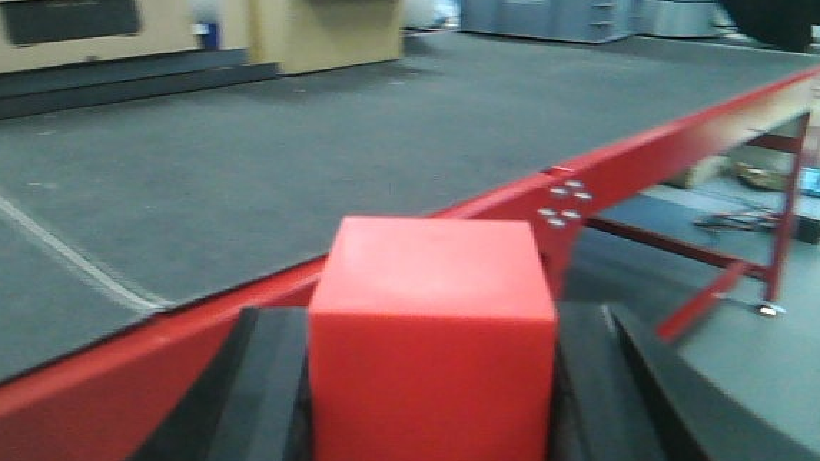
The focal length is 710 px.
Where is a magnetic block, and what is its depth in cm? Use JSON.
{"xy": [432, 362], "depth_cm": 9.9}
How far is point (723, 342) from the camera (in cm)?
197.7
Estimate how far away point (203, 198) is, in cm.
92.6
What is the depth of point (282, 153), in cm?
111.4
